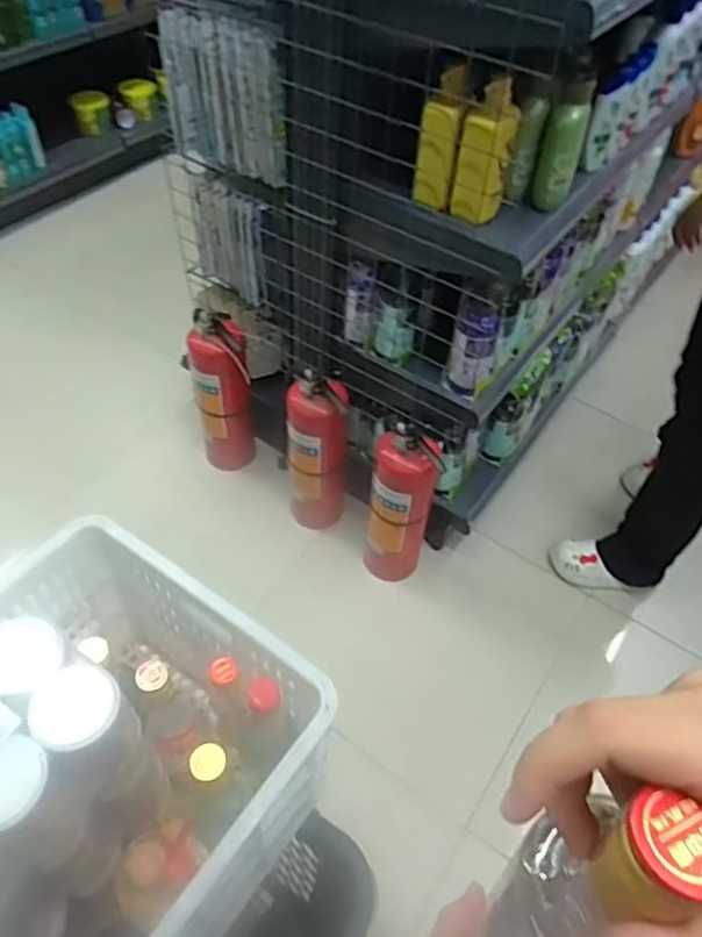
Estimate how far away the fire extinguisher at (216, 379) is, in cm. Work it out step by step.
Edge pixels: (210, 311), (229, 471)
Real size ~ 37.9 cm
Apparent size = sqrt((229 - 210)**2 + (471 - 311)**2) = 161 px
Focal length ~ 670 px
Distance = focal length * real size / apparent size = 670 * 37.9 / 161 = 157.7 cm
